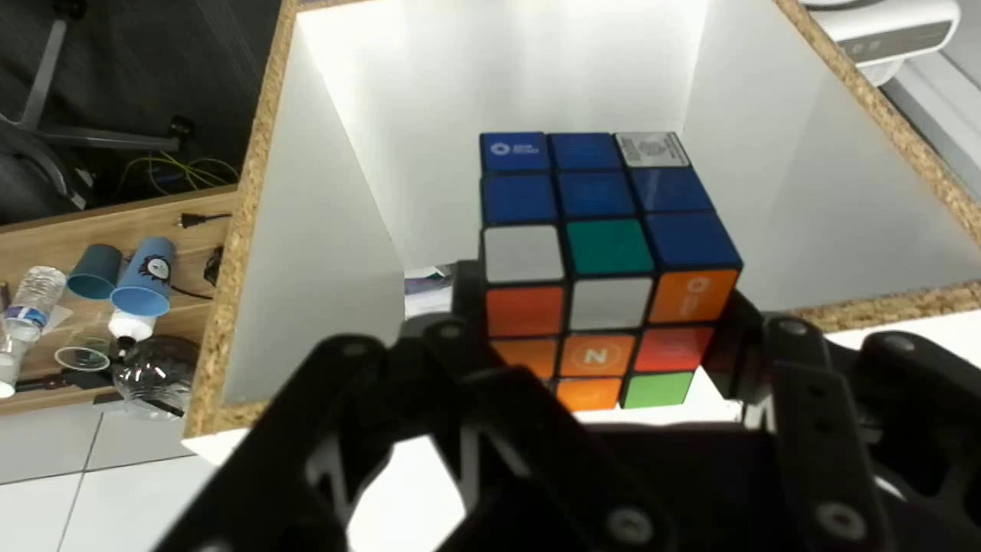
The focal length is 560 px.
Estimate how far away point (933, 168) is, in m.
0.236
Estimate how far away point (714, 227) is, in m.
0.141
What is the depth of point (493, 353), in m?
0.114
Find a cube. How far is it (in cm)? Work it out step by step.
Pixel: (700, 261)
Opposite edges: (693, 212), (695, 321)
Size in pixels = √((695 − 693)² + (321 − 212)²) = 109 px
Physical size ≈ 2.8 cm
Distance from the camera = focal length × physical size / size in pixels = 560 × 2.8 / 109 = 14.4 cm
